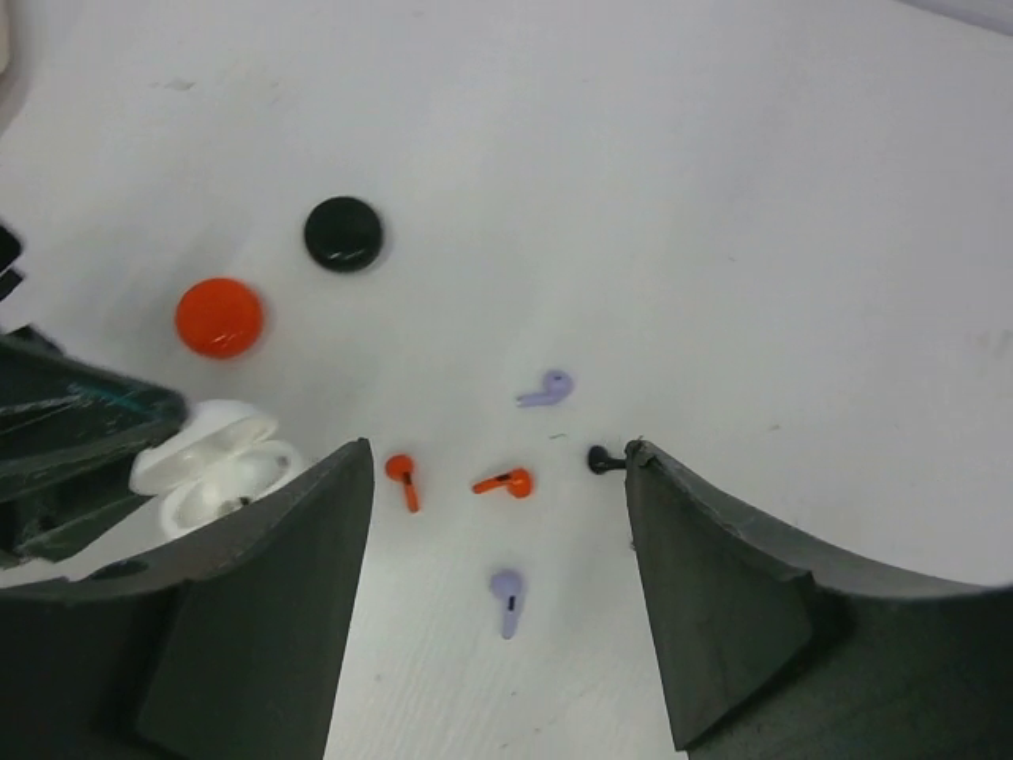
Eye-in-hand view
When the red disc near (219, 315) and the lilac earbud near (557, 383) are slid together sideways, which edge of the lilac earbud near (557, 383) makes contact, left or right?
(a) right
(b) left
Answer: b
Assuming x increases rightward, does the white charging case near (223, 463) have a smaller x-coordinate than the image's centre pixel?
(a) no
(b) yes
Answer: b
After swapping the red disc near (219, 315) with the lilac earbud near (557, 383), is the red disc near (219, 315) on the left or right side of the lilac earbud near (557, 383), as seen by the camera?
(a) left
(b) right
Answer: b
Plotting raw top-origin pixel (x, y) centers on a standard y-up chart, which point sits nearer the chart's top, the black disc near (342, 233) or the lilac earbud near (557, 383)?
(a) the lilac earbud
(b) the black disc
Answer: a
